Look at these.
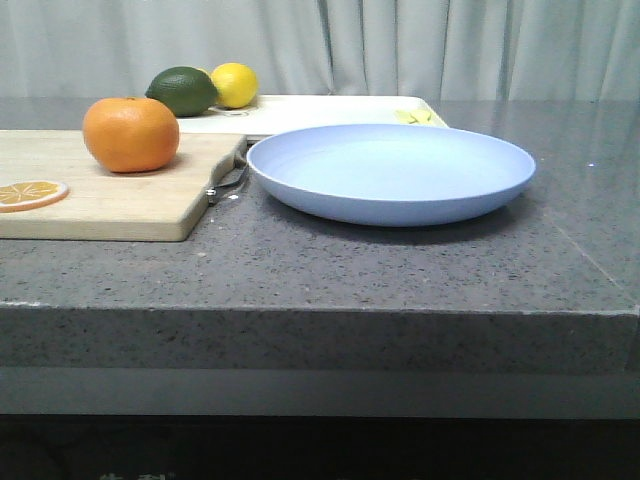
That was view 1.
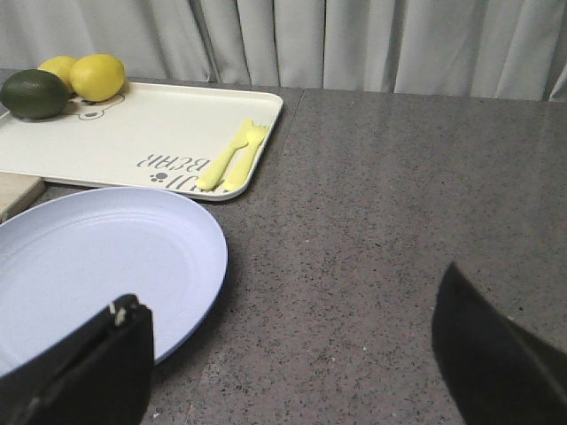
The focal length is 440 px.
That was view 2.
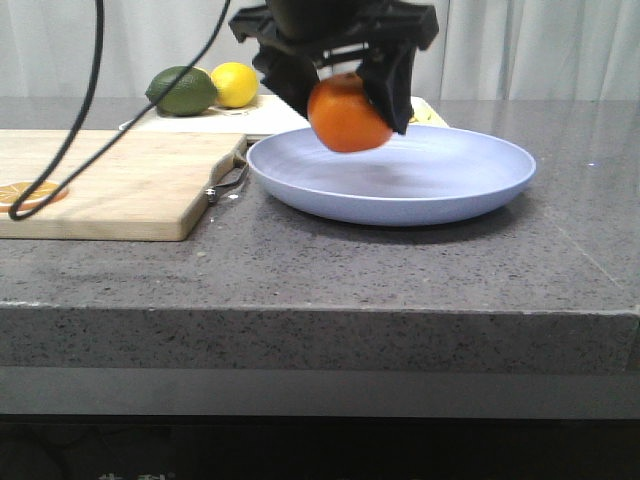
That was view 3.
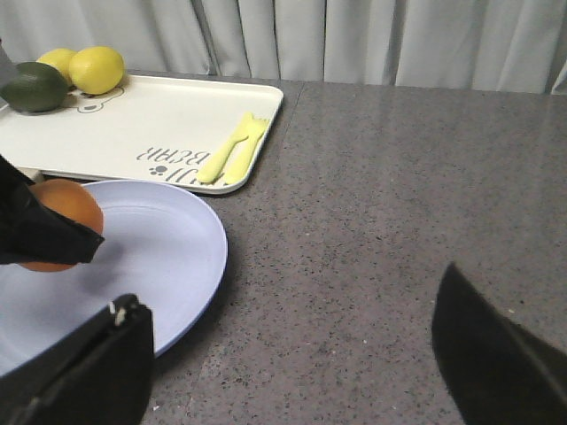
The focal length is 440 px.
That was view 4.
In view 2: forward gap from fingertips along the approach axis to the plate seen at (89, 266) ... 253 mm.
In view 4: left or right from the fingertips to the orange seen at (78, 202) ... Left.
